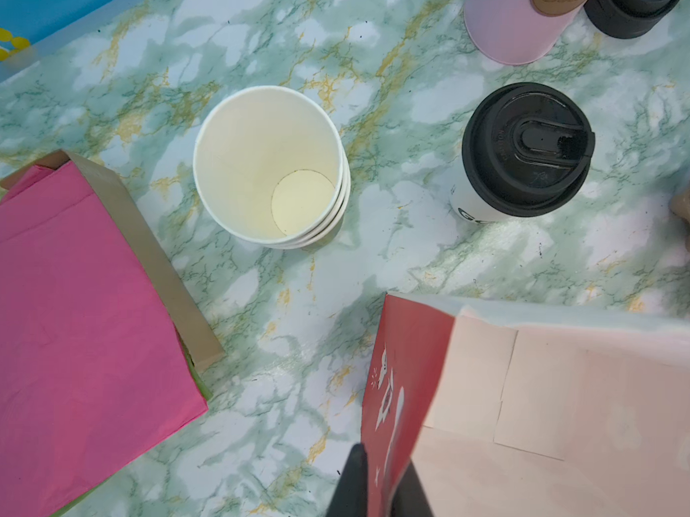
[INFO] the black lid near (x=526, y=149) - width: 8 cm
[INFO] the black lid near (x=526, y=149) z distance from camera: 22 cm
